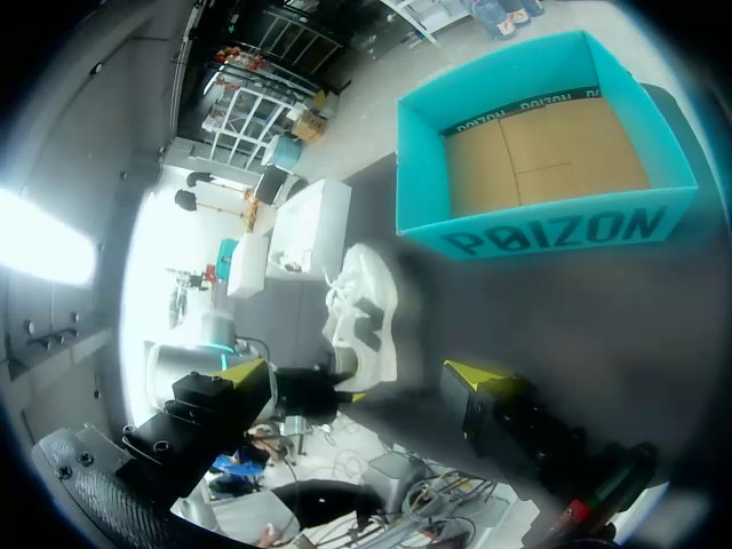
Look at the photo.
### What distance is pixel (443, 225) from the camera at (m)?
0.266 m.

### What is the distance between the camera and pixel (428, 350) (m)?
0.421 m.

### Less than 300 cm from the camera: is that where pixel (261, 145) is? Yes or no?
No.

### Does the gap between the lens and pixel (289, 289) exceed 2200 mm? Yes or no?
No.

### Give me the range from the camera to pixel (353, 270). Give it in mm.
456 mm.

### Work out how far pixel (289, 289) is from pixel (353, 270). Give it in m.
0.557 m.

